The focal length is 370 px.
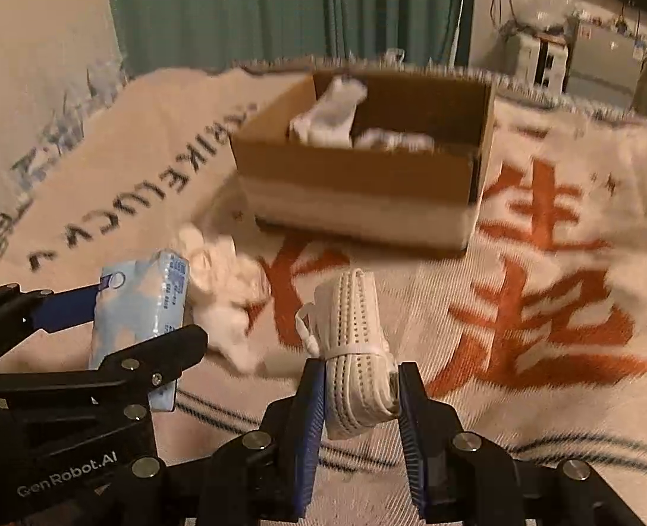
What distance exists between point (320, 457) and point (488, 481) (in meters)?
0.175

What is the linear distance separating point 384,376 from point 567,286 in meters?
0.219

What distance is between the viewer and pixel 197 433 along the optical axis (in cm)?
23.4

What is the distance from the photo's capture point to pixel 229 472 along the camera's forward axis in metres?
0.064

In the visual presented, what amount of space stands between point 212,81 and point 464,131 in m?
0.494

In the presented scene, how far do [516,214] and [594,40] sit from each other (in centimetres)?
167.5

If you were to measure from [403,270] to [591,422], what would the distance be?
199mm

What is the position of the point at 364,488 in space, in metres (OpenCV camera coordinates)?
(0.020, 0.123, 0.172)

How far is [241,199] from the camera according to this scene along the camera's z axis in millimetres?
422

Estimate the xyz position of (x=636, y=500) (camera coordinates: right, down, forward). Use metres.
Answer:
(0.132, 0.103, 0.087)

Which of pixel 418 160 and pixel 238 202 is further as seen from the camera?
pixel 238 202

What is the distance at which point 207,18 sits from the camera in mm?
1141

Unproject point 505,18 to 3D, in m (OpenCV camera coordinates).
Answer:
(0.985, -1.408, 1.547)

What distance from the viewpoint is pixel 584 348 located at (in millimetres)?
172

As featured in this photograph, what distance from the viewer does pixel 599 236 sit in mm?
293

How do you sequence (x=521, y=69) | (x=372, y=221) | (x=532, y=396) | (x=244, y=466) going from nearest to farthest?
(x=244, y=466), (x=532, y=396), (x=372, y=221), (x=521, y=69)

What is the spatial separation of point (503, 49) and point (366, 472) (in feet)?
7.166

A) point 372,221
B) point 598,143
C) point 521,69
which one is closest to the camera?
point 372,221

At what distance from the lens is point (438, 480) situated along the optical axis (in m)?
0.064

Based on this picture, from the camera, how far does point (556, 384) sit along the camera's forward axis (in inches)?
6.56

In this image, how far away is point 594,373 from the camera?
0.151m

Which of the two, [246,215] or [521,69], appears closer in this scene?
[246,215]

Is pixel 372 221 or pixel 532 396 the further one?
pixel 372 221
